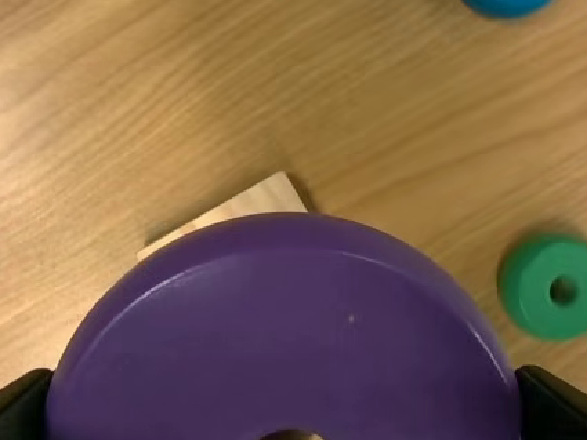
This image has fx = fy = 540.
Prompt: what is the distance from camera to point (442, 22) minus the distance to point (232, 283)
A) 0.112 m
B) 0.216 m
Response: B

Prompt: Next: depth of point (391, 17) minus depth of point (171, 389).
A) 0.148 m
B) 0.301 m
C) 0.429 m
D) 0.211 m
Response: D

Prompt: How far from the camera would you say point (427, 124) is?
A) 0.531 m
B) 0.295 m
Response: B

